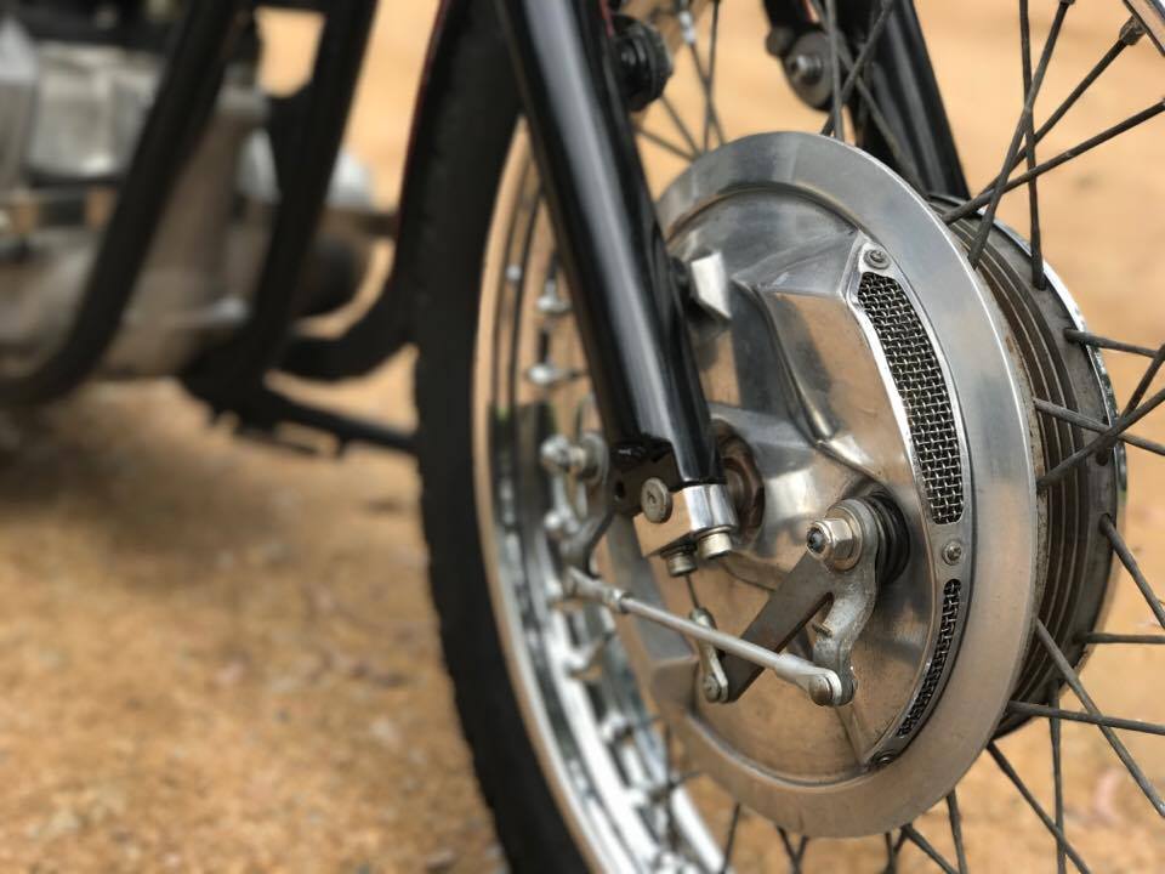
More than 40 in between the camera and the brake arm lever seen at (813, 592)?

no

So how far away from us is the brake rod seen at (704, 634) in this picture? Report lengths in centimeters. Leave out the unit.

68.6

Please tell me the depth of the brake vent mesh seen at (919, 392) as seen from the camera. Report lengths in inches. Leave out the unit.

25.5

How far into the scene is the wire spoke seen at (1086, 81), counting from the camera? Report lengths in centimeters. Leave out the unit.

66.6

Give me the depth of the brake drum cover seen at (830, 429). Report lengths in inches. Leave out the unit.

26.6

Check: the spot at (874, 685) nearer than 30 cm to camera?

no

